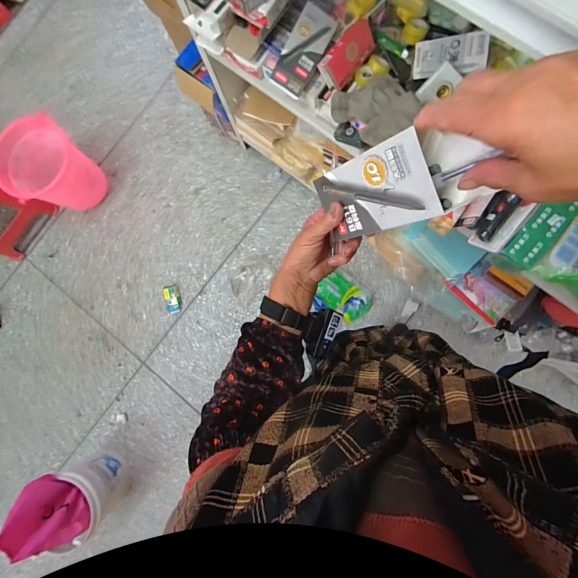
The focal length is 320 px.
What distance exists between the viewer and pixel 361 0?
70.4cm

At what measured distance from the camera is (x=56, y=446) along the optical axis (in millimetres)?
1390

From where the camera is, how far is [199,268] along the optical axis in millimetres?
1427

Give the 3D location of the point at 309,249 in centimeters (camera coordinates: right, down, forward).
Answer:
(2.6, -5.0, 40.5)

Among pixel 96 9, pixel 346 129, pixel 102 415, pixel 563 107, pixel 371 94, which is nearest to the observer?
pixel 563 107

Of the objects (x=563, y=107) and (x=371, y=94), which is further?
(x=371, y=94)

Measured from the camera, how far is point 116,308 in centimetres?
144.6

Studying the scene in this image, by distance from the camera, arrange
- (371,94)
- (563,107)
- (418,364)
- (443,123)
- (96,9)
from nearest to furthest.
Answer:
(563,107)
(443,123)
(418,364)
(371,94)
(96,9)

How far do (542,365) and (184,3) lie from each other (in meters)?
1.65

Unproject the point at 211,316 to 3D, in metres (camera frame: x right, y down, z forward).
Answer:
(-0.345, 0.124, 1.406)

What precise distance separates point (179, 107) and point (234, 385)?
1538mm

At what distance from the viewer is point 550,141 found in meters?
0.17

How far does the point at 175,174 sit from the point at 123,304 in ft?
2.14

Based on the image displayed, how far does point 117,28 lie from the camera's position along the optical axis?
5.047 ft

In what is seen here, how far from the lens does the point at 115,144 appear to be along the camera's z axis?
1.52 m

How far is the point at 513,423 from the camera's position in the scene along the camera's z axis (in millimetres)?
244

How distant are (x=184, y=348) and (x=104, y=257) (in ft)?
1.93

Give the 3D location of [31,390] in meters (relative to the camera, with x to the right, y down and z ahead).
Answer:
(-1.164, 0.460, 1.419)

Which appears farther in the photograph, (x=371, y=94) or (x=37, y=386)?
(x=37, y=386)

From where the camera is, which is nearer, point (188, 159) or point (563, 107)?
point (563, 107)

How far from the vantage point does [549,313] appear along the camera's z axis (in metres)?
1.05

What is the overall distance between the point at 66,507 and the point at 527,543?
1.38 meters

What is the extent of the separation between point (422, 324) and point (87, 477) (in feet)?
4.64
